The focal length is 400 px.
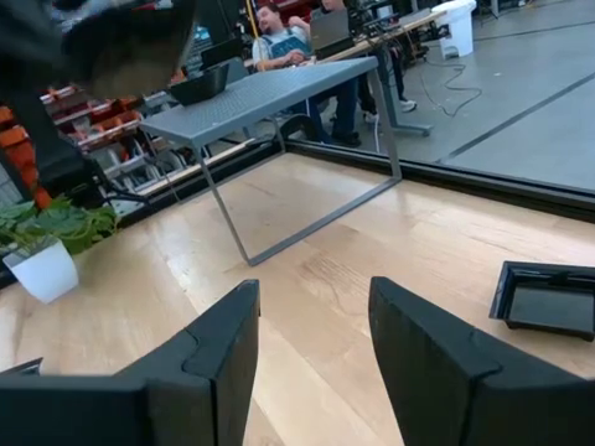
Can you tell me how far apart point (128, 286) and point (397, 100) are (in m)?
3.042

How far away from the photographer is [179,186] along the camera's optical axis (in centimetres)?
71.5

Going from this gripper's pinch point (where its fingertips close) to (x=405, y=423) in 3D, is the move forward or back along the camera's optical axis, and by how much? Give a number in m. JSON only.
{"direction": "back", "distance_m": 0.026}

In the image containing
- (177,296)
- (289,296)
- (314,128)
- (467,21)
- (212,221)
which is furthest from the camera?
(467,21)

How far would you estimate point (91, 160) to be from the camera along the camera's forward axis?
0.613 metres

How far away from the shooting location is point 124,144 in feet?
6.702

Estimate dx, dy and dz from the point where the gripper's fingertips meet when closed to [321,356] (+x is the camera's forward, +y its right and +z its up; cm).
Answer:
(18.9, 1.4, -8.0)

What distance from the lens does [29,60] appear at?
0.782 feet

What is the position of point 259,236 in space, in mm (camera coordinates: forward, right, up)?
(495, -48, -16)

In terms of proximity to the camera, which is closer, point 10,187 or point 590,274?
point 590,274

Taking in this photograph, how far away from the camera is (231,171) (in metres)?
0.736

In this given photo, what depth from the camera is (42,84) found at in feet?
0.836

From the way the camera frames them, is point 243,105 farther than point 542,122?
No

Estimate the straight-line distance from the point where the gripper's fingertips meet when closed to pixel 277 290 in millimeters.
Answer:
282

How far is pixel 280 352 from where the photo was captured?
0.312m

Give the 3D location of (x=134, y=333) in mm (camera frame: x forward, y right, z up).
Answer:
(390, -163, -111)

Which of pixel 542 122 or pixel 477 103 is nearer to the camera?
pixel 542 122

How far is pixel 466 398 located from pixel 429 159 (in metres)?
2.522

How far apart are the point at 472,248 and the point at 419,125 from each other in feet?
8.949

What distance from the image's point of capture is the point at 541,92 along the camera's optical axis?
2.840 m

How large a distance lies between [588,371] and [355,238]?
0.229m

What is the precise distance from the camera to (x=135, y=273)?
20.06 inches

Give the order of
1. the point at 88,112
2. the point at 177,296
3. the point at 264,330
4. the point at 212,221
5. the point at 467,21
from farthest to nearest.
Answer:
the point at 467,21, the point at 88,112, the point at 212,221, the point at 177,296, the point at 264,330

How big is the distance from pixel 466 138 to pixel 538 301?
2486 millimetres

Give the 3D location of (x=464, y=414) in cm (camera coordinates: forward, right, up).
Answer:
(6.3, 2.6, -3.0)

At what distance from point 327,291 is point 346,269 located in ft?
0.108

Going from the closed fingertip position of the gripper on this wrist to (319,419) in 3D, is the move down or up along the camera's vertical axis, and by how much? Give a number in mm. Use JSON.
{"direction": "down", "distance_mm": 105}
